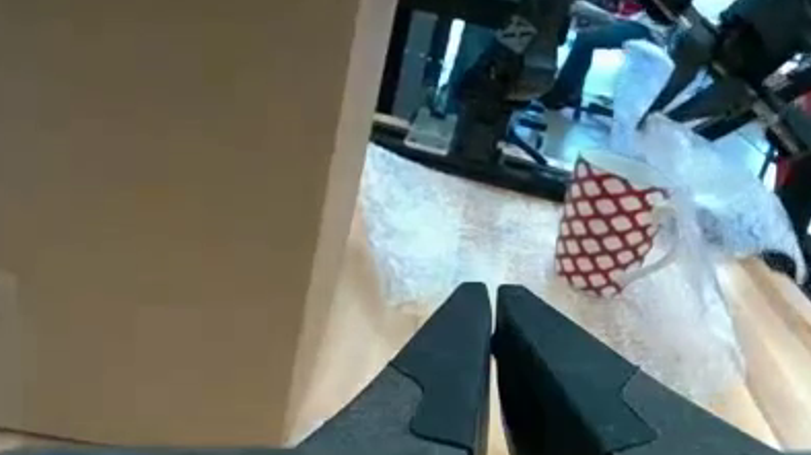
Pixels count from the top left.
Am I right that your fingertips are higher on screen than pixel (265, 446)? Yes.
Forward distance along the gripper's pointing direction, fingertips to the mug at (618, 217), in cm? Approx. 36.5 centimetres.
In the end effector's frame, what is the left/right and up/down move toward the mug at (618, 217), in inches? 4.8 inches to the right / 4.9 inches down.
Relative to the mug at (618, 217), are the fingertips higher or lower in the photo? Lower.
